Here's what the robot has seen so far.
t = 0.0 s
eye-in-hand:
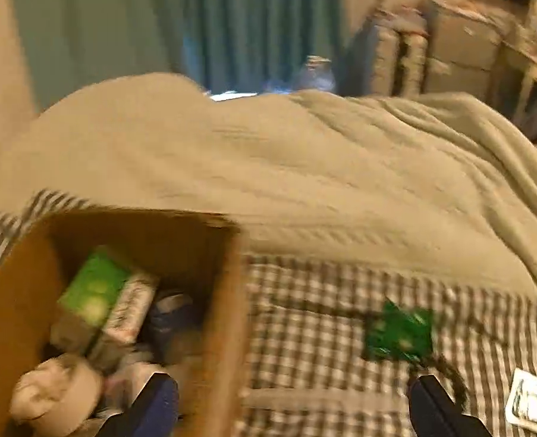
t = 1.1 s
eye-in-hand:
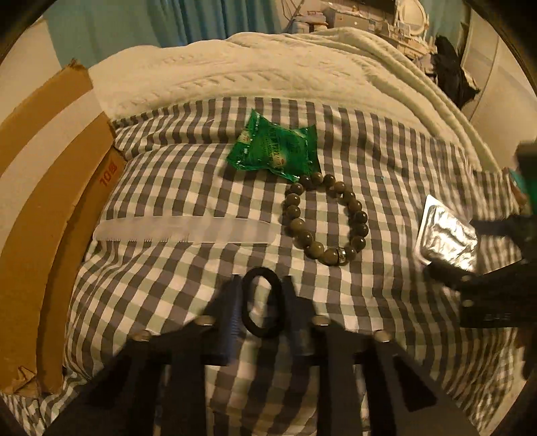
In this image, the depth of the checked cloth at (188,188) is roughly 16.7 cm.
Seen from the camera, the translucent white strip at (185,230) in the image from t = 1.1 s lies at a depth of 15.2 cm.
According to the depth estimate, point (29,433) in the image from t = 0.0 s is 26.8 cm from the camera.
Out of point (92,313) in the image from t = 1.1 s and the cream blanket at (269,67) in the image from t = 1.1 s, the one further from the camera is the cream blanket at (269,67) in the image from t = 1.1 s.
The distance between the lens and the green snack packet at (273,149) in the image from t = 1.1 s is 16.8 cm.
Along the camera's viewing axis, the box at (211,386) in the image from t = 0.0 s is 20.6 cm out.
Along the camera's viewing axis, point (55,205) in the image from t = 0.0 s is 45.7 cm out.
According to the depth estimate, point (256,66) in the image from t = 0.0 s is 230.2 cm from the camera.
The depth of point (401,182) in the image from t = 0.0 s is 57.0 cm.
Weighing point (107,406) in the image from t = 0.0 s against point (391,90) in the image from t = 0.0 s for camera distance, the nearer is point (107,406) in the image from t = 0.0 s.
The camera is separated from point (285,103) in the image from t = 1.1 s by 19.0 cm.
